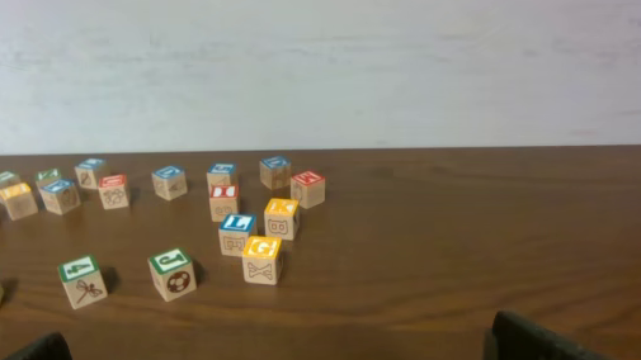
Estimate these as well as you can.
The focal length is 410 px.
> need width of the block at [171, 264]
I need it in cm. A rough figure will do.
To fit around the block at [171, 264], the fingers should spread 3 cm.
